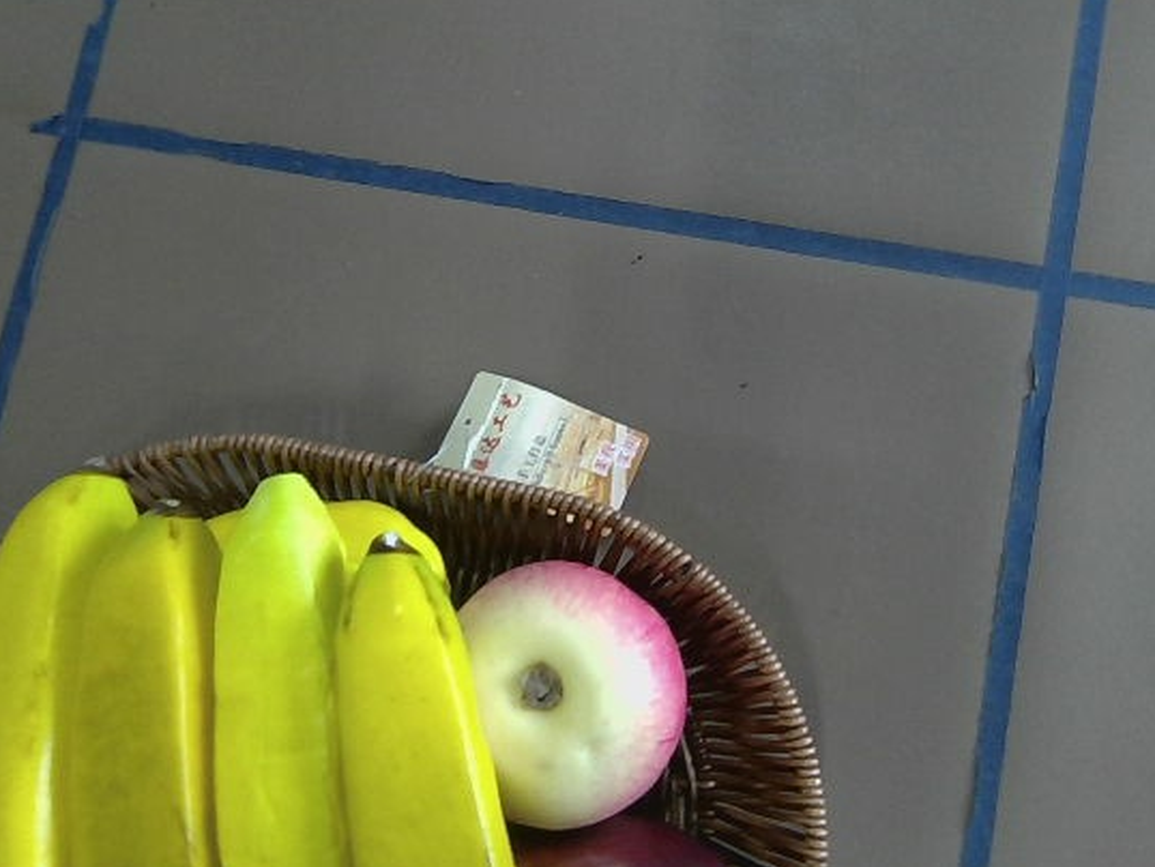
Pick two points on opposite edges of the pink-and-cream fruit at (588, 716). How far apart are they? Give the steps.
True size ≈ 7.9 cm
Opposite edges: (550, 561), (613, 815)
Apparent size = √((613 − 550)² + (815 − 561)²) = 262 px
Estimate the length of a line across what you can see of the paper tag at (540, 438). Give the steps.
True size ≈ 7.2 cm
Opposite edges: (456, 418), (640, 462)
Apparent size = √((640 − 456)² + (462 − 418)²) = 189 px
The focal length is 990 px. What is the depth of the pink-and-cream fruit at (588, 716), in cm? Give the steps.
Distance from the camera = focal length × true size ÷ apparent size = 990 × 7.9 ÷ 262 = 29.9 cm
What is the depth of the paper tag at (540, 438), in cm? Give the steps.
Distance from the camera = focal length × true size ÷ apparent size = 990 × 7.2 ÷ 189 = 37.7 cm
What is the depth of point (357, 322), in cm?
39.2
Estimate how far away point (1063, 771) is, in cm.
35.6
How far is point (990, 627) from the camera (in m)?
0.364
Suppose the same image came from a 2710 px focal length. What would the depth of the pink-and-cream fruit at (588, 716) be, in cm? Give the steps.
Distance from the camera = focal length × true size ÷ apparent size = 2710 × 7.9 ÷ 262 = 81.7 cm
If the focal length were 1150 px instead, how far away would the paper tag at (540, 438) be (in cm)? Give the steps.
Distance from the camera = focal length × true size ÷ apparent size = 1150 × 7.2 ÷ 189 = 43.8 cm
